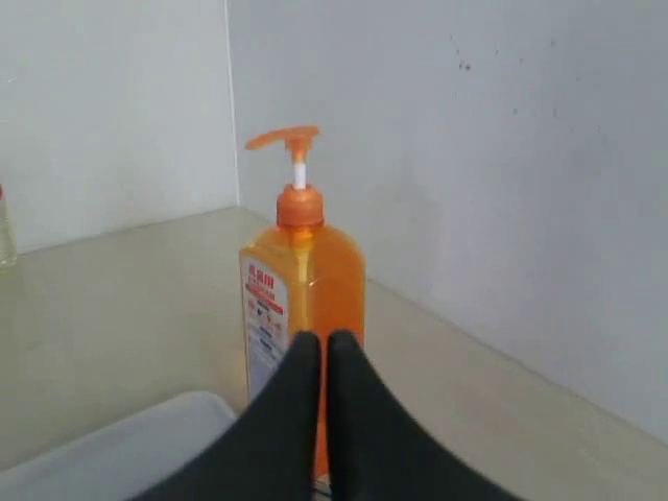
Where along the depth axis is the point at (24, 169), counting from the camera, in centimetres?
The point at (24, 169) sits about 78.8 centimetres away.

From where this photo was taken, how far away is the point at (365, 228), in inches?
Roughly 28.8 inches from the viewpoint.

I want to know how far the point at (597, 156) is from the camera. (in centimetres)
44.2 centimetres.

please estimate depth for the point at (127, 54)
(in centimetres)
Roughly 82.2 centimetres.

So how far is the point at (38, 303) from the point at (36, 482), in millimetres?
About 340 millimetres, straight-line.

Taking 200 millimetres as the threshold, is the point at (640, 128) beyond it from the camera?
yes

